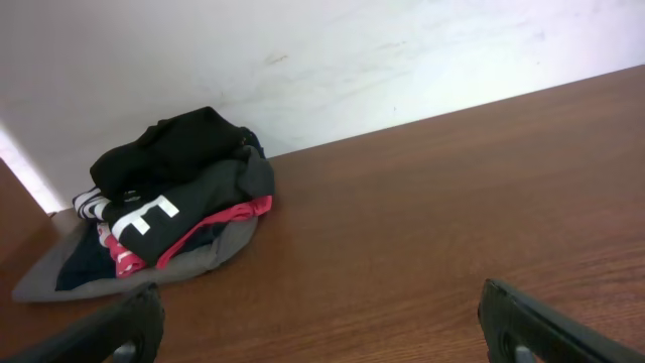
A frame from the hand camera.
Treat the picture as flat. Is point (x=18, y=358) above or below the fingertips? below
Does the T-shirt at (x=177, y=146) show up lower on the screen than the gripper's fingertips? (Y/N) N
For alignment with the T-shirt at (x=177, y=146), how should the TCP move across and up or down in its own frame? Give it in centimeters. 17.4 to the left, 6.1 down
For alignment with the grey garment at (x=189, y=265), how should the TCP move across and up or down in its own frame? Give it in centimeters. 15.0 to the left, 17.3 down
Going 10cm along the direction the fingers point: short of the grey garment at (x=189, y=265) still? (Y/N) Y
